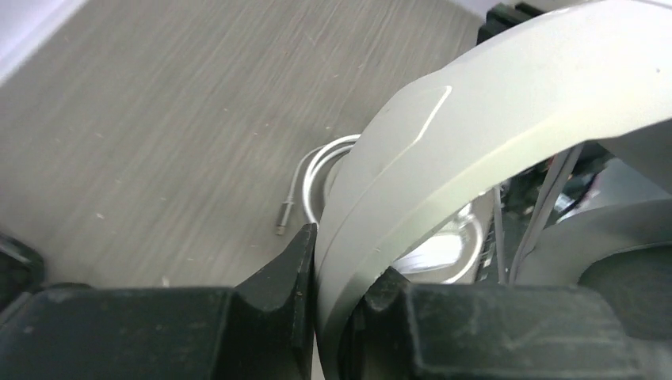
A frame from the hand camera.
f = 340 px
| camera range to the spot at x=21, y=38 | 473 millimetres |
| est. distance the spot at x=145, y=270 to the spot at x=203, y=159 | 161 millimetres |
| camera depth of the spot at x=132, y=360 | 30 millimetres |
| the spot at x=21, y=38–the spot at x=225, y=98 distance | 286 millimetres |
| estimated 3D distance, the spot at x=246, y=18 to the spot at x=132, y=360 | 622 millimetres |
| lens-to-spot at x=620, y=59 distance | 64 millimetres |
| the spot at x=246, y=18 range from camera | 559 millimetres |
